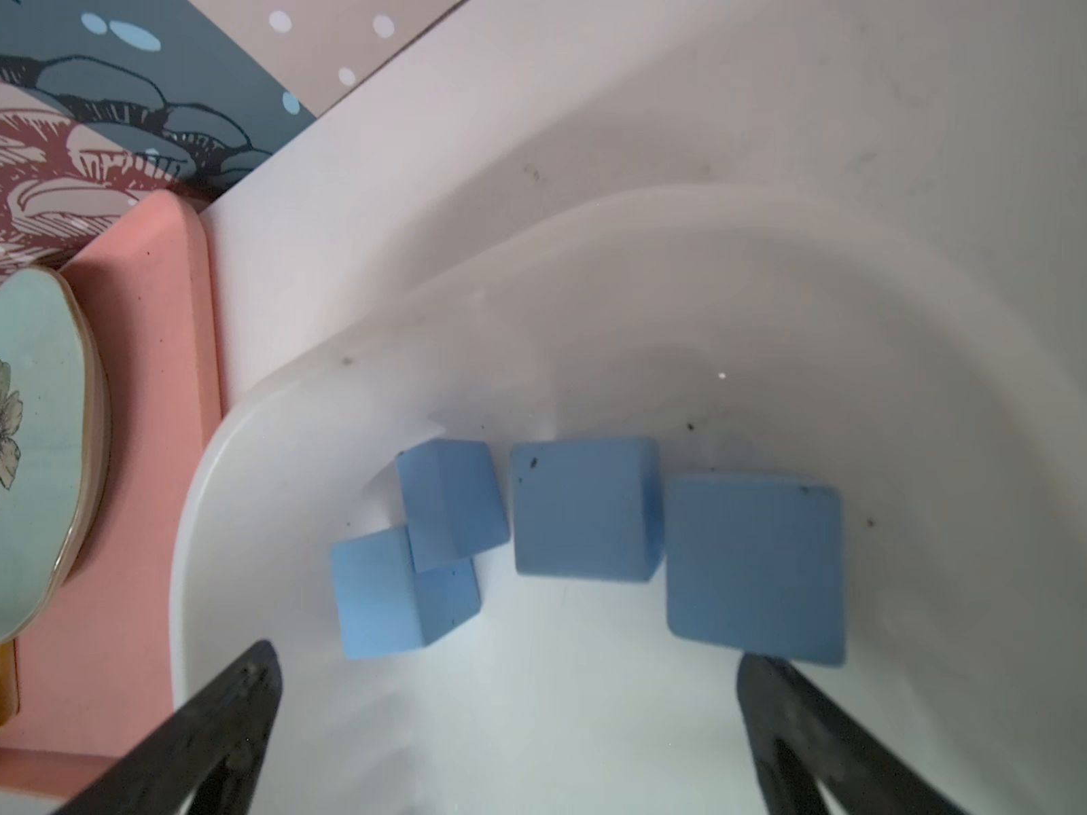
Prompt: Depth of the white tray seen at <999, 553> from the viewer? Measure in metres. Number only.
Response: 0.093

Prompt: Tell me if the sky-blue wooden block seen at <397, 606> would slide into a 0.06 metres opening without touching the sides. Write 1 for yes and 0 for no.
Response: 1

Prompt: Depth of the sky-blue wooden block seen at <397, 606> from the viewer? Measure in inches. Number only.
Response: 4.8

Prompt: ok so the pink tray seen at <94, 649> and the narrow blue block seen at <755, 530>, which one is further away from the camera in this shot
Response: pink tray

